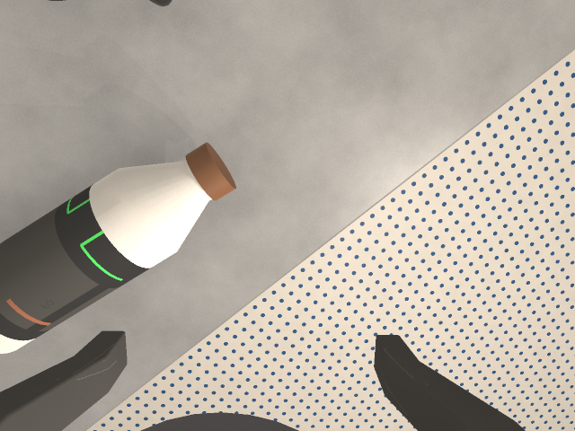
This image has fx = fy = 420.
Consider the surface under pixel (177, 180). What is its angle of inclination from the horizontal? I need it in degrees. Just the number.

39

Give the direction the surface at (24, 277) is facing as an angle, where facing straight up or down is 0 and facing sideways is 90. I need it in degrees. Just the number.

17

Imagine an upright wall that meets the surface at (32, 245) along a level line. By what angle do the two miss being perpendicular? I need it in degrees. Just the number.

43

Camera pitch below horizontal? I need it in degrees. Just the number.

71

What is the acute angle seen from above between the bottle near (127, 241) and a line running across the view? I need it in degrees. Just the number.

31

